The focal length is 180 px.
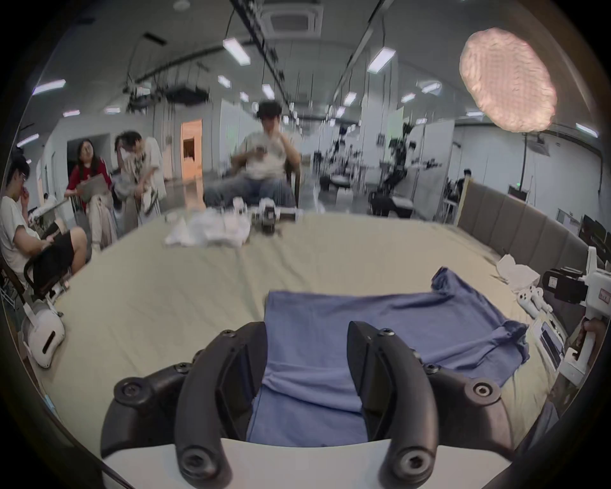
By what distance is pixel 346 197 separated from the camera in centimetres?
339.1

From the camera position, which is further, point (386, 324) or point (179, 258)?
point (179, 258)

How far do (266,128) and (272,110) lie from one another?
0.536ft

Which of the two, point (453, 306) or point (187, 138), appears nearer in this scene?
point (453, 306)

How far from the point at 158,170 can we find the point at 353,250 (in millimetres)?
1983

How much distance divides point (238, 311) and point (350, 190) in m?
3.495

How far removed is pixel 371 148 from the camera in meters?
4.961

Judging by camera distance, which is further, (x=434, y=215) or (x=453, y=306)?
(x=434, y=215)

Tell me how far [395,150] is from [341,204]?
51.97 inches

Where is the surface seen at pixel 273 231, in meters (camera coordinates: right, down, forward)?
(-0.126, -0.053, 0.689)

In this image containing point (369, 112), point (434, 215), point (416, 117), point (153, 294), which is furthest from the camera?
point (416, 117)

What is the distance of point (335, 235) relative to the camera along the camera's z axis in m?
0.707

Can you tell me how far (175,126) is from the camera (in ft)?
15.728

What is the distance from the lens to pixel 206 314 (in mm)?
313

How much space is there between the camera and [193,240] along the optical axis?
0.562 metres

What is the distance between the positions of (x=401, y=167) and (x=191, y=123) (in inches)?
286.37

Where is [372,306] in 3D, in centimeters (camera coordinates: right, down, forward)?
(14.8, 13.6, 37.0)

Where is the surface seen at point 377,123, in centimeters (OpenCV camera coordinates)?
(228.9, -389.5, 461.9)

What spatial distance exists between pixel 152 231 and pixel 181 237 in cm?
26.3

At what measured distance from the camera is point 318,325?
32.1 cm

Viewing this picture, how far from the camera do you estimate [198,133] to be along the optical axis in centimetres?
522.3

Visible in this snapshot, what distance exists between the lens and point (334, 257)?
1.833 ft

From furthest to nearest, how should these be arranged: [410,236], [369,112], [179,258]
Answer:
[369,112] → [410,236] → [179,258]
